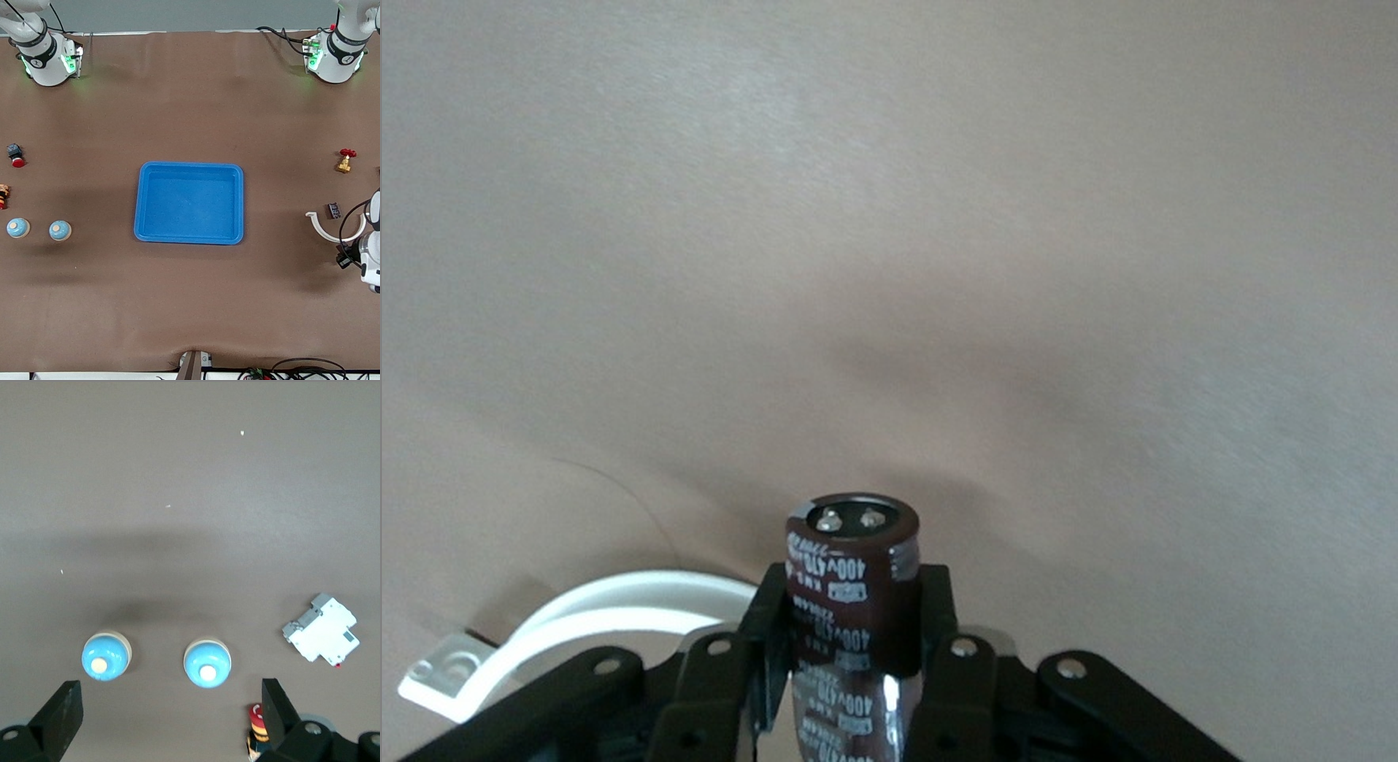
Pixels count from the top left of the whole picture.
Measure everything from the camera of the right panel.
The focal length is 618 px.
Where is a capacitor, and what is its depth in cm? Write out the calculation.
Pixel: (849, 612)
Edges: (791, 629), (920, 626)
Apparent span = √((920 - 791)² + (629 - 626)²) = 129 px
Actual span ≈ 2.8 cm
Distance = focal length · actual span / apparent span = 618 · 2.8 / 129 = 13.4 cm
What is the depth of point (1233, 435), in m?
0.18
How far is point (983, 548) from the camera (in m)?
0.20
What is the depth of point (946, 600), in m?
0.14
